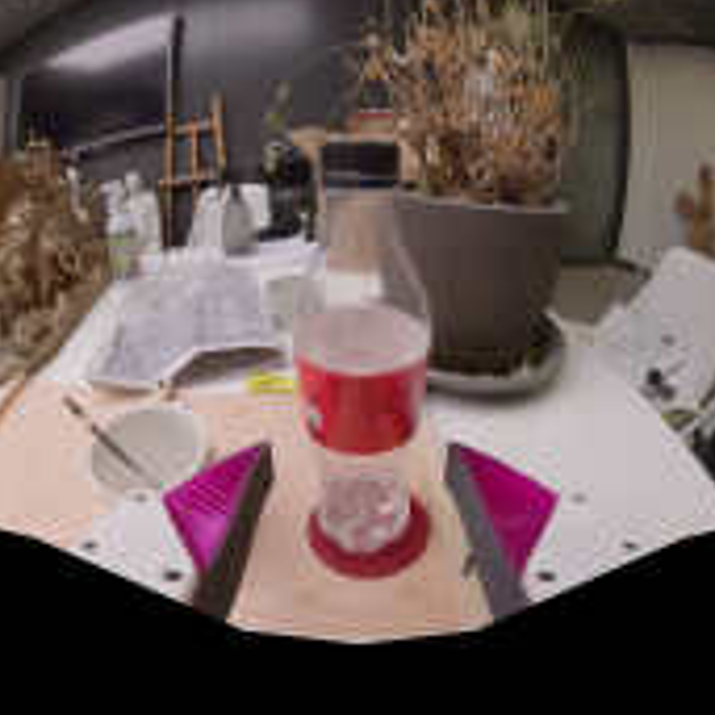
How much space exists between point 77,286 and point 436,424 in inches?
27.00

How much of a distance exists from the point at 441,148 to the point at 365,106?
207.8cm

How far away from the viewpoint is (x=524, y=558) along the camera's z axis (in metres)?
0.076

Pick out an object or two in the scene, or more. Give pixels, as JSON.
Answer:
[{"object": "see-through cup", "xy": [361, 420]}, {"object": "table", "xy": [60, 474]}]

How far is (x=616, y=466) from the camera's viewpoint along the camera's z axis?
278 millimetres

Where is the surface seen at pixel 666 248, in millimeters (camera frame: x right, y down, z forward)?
(3707, -1139, 2991)

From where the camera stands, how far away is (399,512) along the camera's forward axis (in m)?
0.209

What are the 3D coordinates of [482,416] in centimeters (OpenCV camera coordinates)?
(12.9, 6.3, 36.1)

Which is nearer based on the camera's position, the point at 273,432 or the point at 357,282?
the point at 357,282

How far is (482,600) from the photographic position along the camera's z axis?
0.591 feet

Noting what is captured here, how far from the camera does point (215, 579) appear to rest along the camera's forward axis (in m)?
0.077

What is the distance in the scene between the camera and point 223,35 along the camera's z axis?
1.485 metres

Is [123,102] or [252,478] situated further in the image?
[123,102]

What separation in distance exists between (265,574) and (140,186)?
2.286 metres

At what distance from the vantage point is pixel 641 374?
31.31 inches

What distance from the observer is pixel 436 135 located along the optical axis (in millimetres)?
321

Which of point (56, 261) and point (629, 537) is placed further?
point (56, 261)

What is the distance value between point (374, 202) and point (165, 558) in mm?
130
